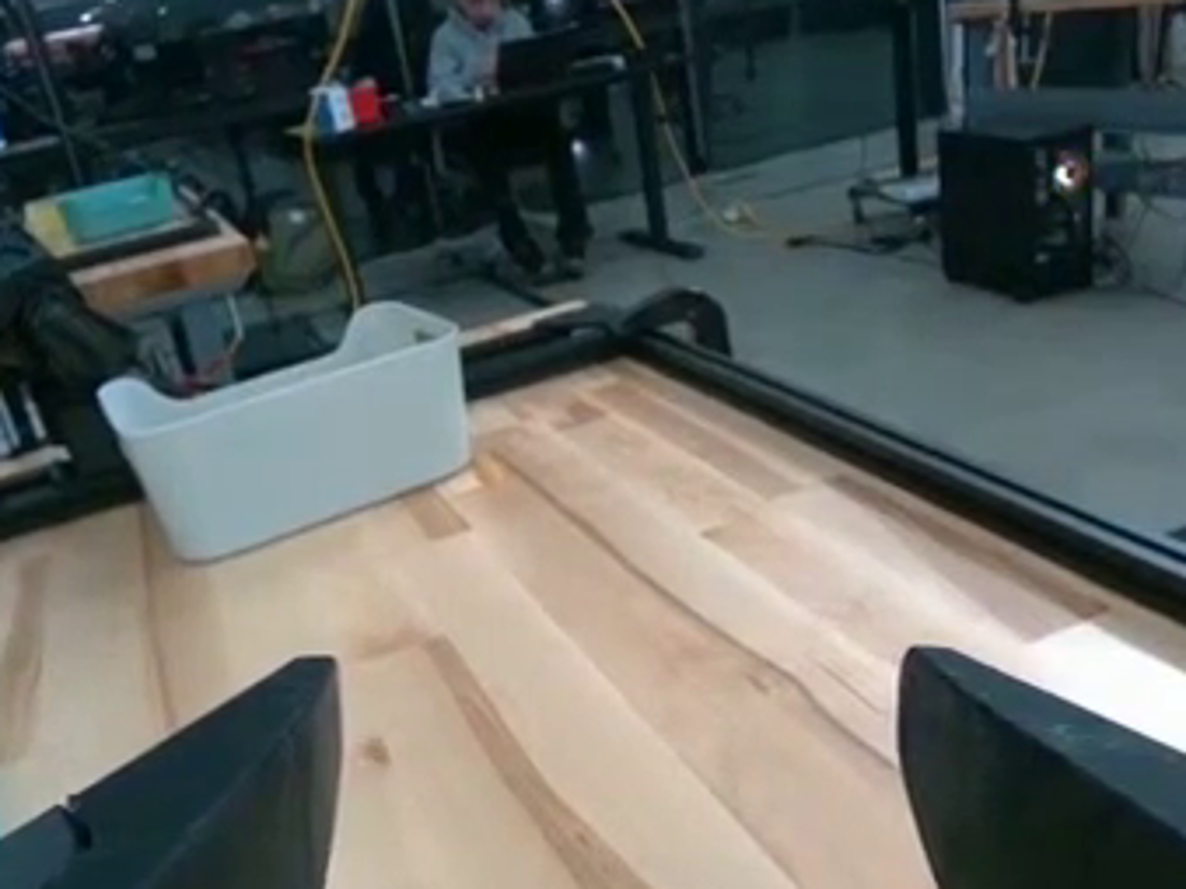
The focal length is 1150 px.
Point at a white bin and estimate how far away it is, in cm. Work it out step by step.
Location: (320, 439)
Edge pixels: (137, 477), (459, 382)
Size in the image = sqrt((459 - 137)**2 + (477 - 382)**2) = 336 px
Physical size ~ 17.9 cm
Distance from the camera = focal length * physical size / size in the image = 1150 * 17.9 / 336 = 61.3 cm
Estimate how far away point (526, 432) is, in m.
0.71
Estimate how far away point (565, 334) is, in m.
0.84
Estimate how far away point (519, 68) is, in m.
4.45
